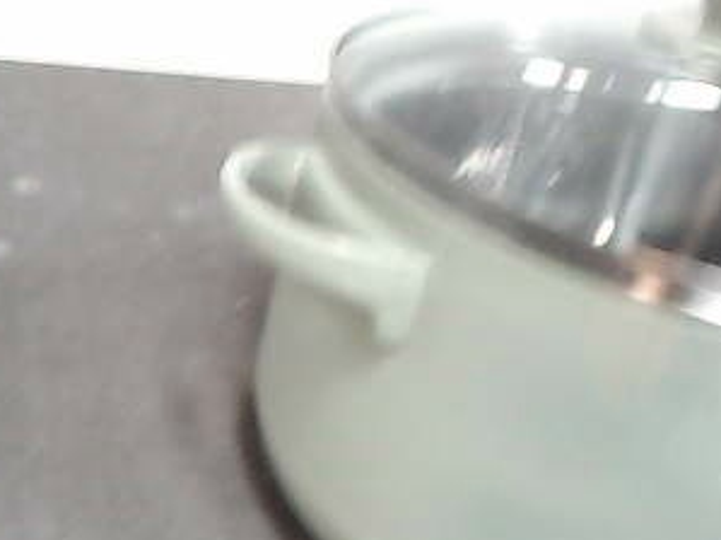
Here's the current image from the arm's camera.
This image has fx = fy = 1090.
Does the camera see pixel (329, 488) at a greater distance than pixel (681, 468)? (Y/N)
Y
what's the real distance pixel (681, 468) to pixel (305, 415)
11.1 cm
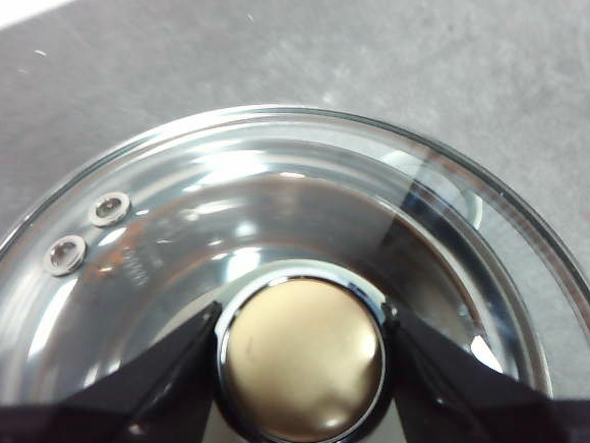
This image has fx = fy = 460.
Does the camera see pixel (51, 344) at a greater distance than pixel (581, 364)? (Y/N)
N
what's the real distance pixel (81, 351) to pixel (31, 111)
34.4 cm
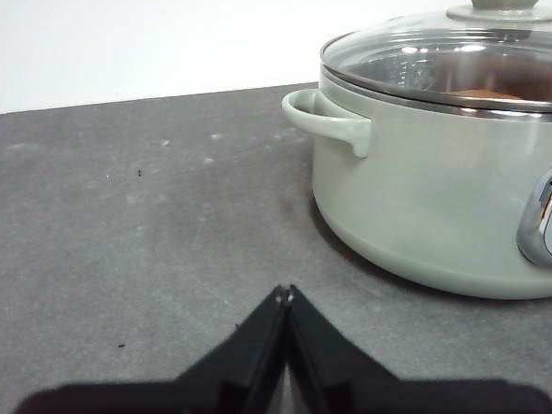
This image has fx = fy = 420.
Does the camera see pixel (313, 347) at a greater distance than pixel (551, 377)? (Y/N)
N
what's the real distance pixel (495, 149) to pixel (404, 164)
4.7 cm
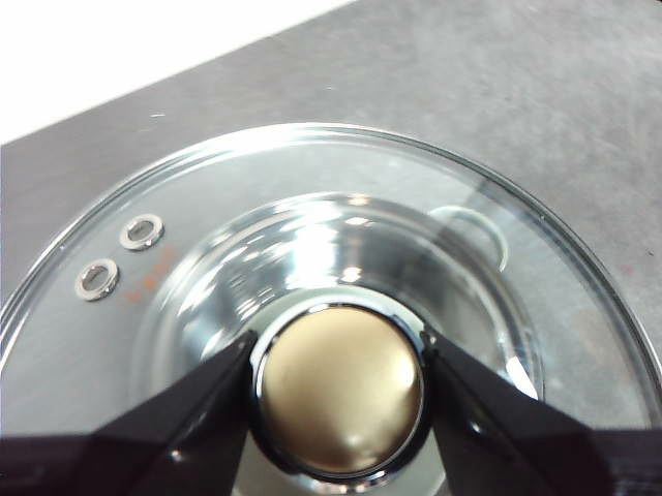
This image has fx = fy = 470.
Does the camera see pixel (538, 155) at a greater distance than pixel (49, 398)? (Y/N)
Y
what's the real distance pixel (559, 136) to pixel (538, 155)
4.4 cm
